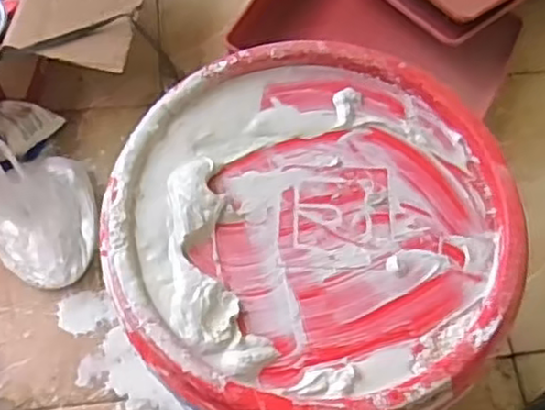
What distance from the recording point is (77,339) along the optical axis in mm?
839

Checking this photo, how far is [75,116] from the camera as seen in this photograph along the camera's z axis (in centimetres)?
97.1

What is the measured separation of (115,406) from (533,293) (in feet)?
1.739

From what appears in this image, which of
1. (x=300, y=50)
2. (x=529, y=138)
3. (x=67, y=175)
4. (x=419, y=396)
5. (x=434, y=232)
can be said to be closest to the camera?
(x=419, y=396)

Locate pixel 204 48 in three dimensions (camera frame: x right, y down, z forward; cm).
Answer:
(-9.9, -22.9, 100.8)

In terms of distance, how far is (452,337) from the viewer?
19.08 inches

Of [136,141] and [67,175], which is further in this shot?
[67,175]

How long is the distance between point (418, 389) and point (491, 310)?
0.076 metres

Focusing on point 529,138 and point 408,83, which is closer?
point 408,83

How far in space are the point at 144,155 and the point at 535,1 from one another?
86.3 cm

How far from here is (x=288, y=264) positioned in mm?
512

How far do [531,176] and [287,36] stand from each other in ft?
1.374

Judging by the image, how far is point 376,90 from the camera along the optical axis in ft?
1.890

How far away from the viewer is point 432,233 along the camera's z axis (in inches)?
20.49

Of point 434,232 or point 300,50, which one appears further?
point 300,50

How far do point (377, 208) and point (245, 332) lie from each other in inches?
5.42

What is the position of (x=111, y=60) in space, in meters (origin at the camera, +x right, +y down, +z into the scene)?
(-0.198, -0.178, 0.852)

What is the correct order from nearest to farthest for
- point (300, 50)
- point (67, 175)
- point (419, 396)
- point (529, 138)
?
point (419, 396)
point (300, 50)
point (67, 175)
point (529, 138)

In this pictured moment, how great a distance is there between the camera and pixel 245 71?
0.571 metres

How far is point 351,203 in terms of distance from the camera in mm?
533

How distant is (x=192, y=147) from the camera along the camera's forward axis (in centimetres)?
54.4

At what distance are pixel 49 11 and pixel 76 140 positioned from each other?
179 mm

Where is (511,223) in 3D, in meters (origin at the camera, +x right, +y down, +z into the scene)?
(0.174, 0.013, 0.508)
